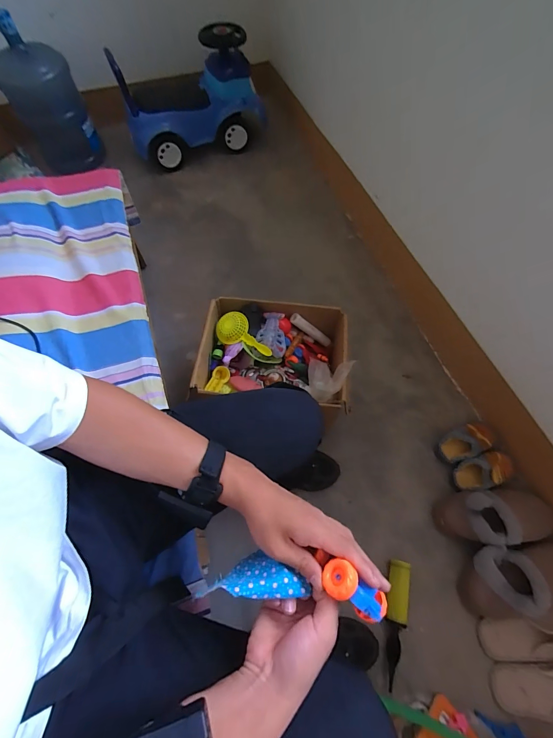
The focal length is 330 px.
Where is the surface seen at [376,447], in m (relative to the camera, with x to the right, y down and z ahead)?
(0.283, 0.221, 0.929)

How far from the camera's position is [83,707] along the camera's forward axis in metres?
0.298

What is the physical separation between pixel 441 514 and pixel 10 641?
2.734ft

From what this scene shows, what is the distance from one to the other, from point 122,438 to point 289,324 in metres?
0.596

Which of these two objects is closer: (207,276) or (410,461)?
(410,461)

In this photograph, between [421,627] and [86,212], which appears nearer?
[421,627]

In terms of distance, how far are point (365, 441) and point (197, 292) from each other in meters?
0.765

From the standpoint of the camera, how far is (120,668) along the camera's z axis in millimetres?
329

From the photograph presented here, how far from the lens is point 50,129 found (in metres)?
1.252

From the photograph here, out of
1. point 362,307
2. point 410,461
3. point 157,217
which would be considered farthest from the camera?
point 157,217

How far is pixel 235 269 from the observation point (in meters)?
1.230

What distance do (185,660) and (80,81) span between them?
6.147ft

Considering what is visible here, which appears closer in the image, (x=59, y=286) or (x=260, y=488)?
(x=260, y=488)

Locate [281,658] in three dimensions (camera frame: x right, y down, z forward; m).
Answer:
(0.005, 0.267, 0.304)

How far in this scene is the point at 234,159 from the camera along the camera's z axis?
4.655ft

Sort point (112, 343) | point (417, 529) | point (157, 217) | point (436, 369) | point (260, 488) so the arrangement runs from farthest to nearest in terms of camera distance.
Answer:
point (157, 217) → point (436, 369) → point (417, 529) → point (112, 343) → point (260, 488)

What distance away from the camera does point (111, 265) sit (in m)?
0.766

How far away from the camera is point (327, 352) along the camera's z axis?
0.954 metres

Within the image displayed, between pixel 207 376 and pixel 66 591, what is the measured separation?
0.536m

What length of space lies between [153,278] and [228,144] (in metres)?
0.741

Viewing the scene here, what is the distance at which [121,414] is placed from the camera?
13.47 inches

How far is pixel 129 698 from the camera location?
0.309m

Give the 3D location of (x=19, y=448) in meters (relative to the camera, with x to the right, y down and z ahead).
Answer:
(-0.225, 0.070, 0.289)
